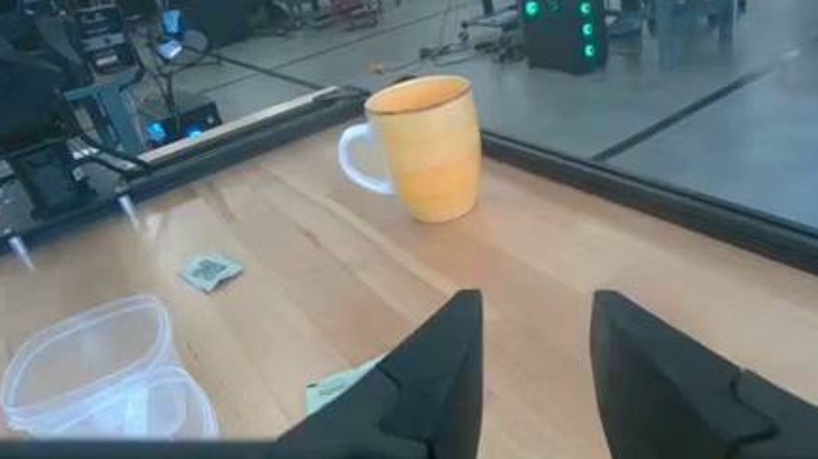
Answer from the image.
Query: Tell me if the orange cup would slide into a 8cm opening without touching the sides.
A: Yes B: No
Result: B
